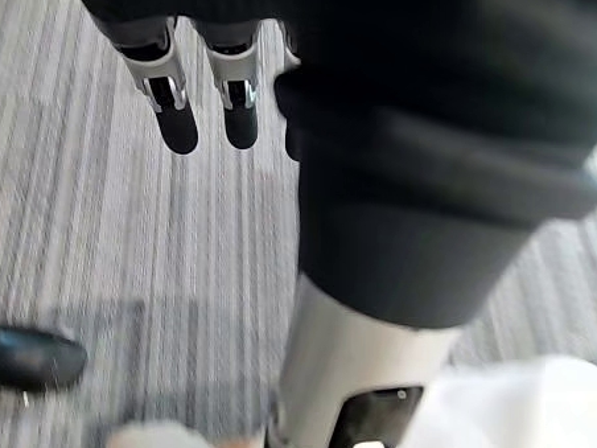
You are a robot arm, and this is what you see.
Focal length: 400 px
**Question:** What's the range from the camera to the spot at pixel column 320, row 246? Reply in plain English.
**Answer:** Judging by eye, the spot at pixel column 320, row 246 is 0.060 m from the camera.

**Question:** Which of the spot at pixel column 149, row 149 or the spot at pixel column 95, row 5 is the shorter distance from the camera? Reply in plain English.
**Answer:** In the depth comparison of the spot at pixel column 149, row 149 and the spot at pixel column 95, row 5, the closer one is the spot at pixel column 95, row 5.

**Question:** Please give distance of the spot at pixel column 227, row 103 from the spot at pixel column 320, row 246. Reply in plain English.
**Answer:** The straight-line distance between the spot at pixel column 227, row 103 and the spot at pixel column 320, row 246 is 0.137 m.

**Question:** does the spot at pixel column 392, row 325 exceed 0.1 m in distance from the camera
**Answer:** no

